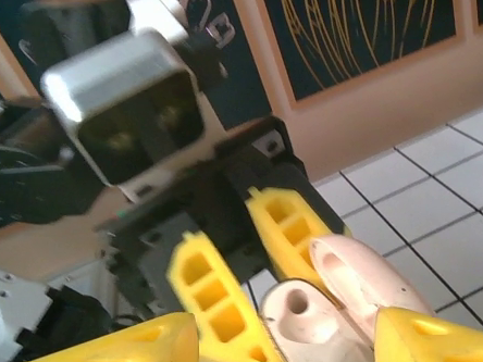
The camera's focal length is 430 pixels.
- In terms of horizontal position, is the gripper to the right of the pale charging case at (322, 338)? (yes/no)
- No
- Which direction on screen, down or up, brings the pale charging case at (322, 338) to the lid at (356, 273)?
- Up
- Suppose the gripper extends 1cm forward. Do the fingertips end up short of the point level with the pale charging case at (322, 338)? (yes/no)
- Yes
